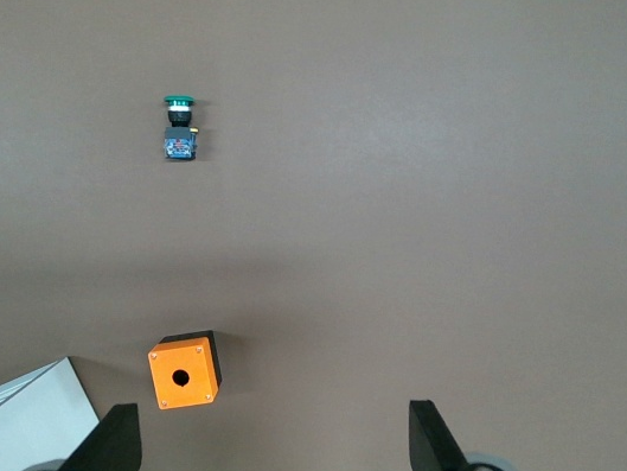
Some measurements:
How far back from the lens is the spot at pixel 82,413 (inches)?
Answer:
24.2
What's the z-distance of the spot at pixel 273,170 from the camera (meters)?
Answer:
0.612
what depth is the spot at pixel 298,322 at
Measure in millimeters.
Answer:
634
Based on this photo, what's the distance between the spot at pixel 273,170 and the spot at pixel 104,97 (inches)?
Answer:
9.5
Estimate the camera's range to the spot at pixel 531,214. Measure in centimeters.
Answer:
61.8
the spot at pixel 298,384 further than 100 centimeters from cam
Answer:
no
